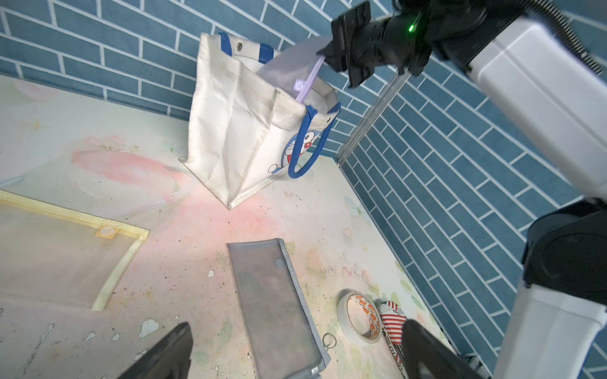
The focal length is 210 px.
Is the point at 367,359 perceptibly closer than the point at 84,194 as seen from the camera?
No

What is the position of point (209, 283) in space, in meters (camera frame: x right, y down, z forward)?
(-0.137, 0.118, 0.334)

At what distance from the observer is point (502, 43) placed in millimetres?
206

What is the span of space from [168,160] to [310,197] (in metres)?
0.359

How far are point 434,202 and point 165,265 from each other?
710mm

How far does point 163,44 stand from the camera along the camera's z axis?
1.472 feet

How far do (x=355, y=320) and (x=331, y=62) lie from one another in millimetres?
452

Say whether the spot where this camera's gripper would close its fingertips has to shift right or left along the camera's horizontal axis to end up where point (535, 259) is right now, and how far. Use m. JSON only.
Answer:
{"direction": "right", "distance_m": 0.242}

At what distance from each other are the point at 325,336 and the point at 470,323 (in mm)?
472

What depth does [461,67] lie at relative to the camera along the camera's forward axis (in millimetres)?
235

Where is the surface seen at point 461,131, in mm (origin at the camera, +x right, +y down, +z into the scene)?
(460, -187, 597)

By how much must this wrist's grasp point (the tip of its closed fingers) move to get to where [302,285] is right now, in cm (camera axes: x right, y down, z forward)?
(1.0, 10.1, 32.3)

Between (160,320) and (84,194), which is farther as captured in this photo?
(84,194)

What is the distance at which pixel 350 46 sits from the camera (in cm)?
32.9

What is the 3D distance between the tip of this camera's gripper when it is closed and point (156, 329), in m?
0.267

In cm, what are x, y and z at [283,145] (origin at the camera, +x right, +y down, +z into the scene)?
(-2.7, -10.6, 42.3)

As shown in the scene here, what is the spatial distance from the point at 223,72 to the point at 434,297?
30.49 inches

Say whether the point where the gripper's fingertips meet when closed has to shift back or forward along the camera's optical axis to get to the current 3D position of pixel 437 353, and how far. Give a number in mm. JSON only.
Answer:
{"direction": "back", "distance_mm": 25}

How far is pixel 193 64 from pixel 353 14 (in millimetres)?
375

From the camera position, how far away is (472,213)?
1.894 feet

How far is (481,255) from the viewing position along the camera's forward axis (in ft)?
1.841

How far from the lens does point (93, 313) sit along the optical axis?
24.8cm

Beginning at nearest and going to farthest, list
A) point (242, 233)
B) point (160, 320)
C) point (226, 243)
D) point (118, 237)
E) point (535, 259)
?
point (535, 259)
point (160, 320)
point (118, 237)
point (226, 243)
point (242, 233)

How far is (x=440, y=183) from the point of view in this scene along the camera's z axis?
2.101 feet

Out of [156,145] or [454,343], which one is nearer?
[156,145]

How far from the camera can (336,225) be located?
598 mm

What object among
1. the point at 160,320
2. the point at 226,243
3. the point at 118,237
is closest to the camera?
the point at 160,320
